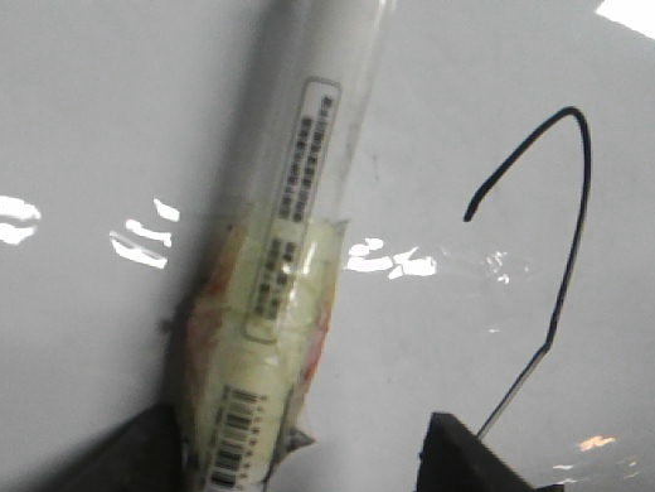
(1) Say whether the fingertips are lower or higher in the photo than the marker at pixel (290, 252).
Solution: Lower.
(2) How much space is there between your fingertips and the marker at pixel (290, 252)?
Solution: 3.9 cm.
